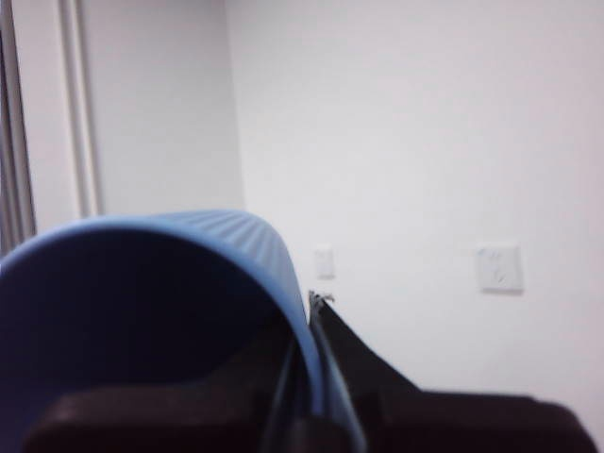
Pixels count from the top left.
The blue ribbed cup seen at (161, 284) lies at roughly 16.9 centimeters from the camera.
In this photo, of the spot at (328, 318) and the spot at (509, 263), the one closer to the camera is the spot at (328, 318).
Measured from the camera, the spot at (439, 42) is 87.1 centimeters away.
Seen from the camera, of the spot at (478, 377) and the spot at (582, 93) the further one is the spot at (478, 377).
The spot at (192, 117) is at a depth of 121.8 centimeters.
Measured point to point, the blue ribbed cup seen at (161, 284) and the spot at (509, 263) are 77.7 centimeters apart.
From where the picture was taken, the spot at (112, 242) is about 13.7 centimeters away.
